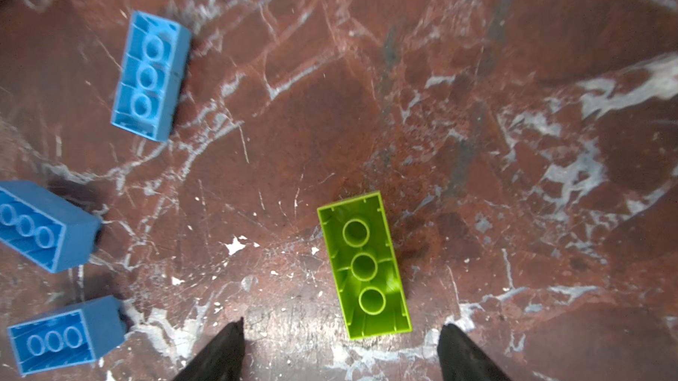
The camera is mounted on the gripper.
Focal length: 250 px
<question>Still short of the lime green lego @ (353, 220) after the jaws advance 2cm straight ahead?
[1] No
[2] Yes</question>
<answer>2</answer>
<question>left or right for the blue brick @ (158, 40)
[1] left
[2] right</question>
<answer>1</answer>
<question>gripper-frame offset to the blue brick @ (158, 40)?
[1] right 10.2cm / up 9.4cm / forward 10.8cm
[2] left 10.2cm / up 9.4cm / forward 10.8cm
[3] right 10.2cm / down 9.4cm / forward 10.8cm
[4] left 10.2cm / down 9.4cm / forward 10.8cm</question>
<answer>2</answer>
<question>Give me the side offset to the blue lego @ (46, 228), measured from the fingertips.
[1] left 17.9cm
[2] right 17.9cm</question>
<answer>1</answer>
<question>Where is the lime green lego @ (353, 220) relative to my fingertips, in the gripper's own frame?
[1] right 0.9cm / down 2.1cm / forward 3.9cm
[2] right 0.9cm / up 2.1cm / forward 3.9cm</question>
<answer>2</answer>
